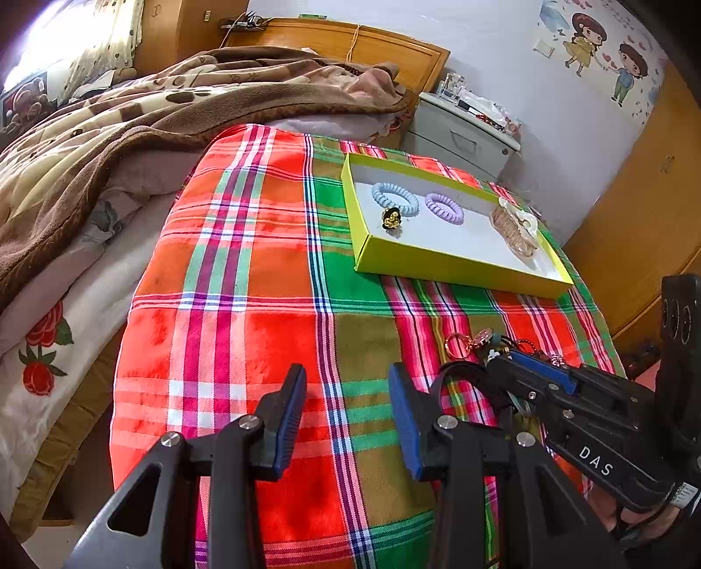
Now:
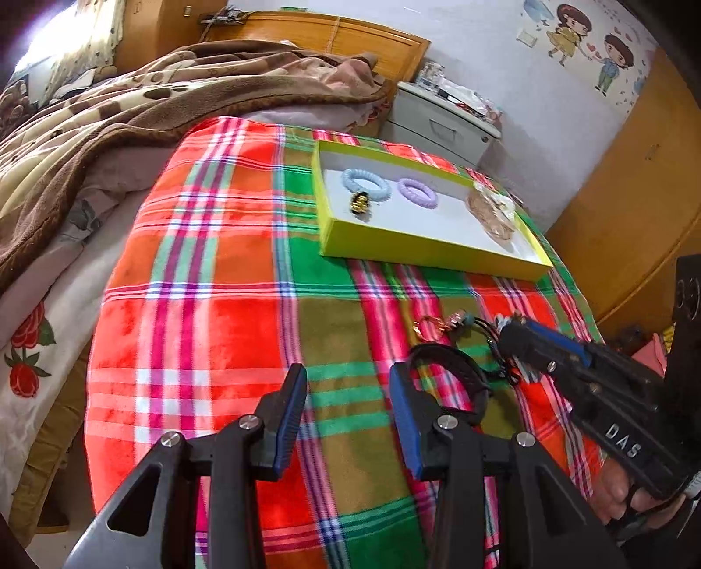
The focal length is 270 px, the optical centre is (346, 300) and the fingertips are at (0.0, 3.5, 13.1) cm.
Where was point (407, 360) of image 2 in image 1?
[438, 378]
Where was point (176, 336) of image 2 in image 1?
[210, 348]
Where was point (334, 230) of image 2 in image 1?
[369, 246]
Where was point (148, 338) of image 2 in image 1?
[181, 350]
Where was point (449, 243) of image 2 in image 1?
[475, 260]
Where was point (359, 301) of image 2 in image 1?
[394, 318]
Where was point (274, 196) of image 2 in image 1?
[306, 208]
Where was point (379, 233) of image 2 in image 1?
[411, 250]
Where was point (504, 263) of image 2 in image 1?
[527, 281]
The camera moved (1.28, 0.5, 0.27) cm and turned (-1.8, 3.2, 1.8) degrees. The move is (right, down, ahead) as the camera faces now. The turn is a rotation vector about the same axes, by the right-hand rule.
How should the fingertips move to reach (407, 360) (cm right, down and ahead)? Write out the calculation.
Match in image 1: (438, 378)
Lens distortion: too large to triangulate
Estimated depth ≈ 15.2 cm
Right of the camera ≈ 3.6 cm
Down from the camera ≈ 3.5 cm
Offset = (right, down, depth) − fingertips = (3.6, 3.5, 15.2) − (0.0, 3.5, 13.1) = (3.6, 0.0, 2.1) cm
Is that point where the fingertips would close? no
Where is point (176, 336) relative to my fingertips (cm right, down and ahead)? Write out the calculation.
Match in image 1: (210, 348)
Lens distortion: too large to triangulate
Estimated depth ≈ 12.5 cm
Right of the camera ≈ -9.3 cm
Down from the camera ≈ 1.9 cm
Offset = (right, down, depth) − fingertips = (-9.3, 1.9, 12.5) − (0.0, 3.5, 13.1) = (-9.3, -1.6, -0.6) cm
Is that point where the fingertips would close? no
